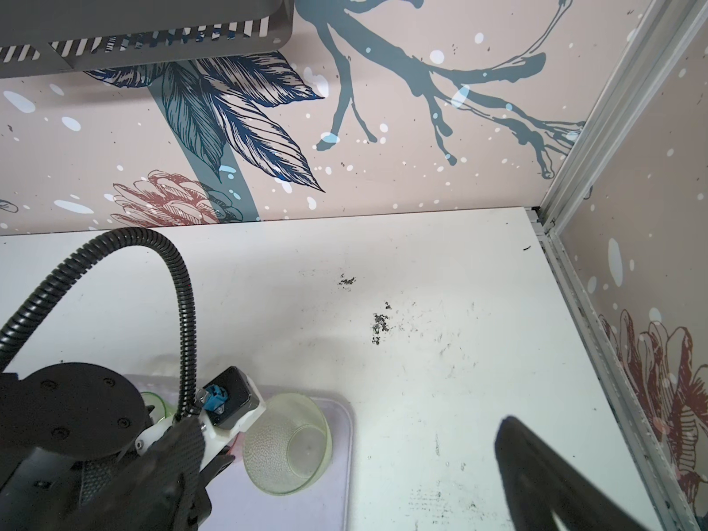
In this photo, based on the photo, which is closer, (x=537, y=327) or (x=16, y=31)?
(x=16, y=31)

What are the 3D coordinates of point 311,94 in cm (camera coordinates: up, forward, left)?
(23.4, 43.2, 6.3)

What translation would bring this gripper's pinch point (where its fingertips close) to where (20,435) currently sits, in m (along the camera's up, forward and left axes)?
(-0.018, 0.030, 0.139)

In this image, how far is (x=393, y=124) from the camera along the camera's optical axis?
46.6cm

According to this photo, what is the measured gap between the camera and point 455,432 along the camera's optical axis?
1.231 ft

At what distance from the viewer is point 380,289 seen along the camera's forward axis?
49.2 cm

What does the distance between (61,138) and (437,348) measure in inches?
26.61

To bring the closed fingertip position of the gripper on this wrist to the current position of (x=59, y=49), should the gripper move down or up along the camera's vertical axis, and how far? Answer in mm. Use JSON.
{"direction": "up", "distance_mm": 229}

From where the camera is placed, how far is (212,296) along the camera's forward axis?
507 mm

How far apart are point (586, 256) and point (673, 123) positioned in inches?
8.34

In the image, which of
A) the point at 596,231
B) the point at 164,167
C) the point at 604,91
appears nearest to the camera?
the point at 604,91

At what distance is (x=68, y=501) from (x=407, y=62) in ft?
1.591

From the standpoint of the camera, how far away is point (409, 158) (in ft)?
1.670

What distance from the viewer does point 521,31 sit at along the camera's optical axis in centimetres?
36.6

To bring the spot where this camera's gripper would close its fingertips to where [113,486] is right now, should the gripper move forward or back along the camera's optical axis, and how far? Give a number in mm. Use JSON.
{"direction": "back", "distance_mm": 29}

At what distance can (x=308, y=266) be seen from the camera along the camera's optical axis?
1.727 feet

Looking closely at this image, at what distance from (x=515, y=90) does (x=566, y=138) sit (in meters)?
0.125

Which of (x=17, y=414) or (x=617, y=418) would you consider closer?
(x=17, y=414)

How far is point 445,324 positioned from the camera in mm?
452

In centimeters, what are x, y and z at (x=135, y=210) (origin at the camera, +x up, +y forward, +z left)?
(10.5, 59.6, 44.3)

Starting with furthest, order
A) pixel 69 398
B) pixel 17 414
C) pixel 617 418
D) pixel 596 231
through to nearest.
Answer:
1. pixel 596 231
2. pixel 617 418
3. pixel 69 398
4. pixel 17 414

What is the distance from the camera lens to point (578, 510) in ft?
0.209

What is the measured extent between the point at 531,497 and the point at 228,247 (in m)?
0.568

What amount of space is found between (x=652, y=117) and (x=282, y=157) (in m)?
0.512

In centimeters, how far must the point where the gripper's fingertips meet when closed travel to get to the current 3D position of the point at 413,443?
32.8

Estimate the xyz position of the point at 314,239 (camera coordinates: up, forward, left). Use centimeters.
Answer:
(4.7, 55.8, 7.4)

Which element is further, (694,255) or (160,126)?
(160,126)
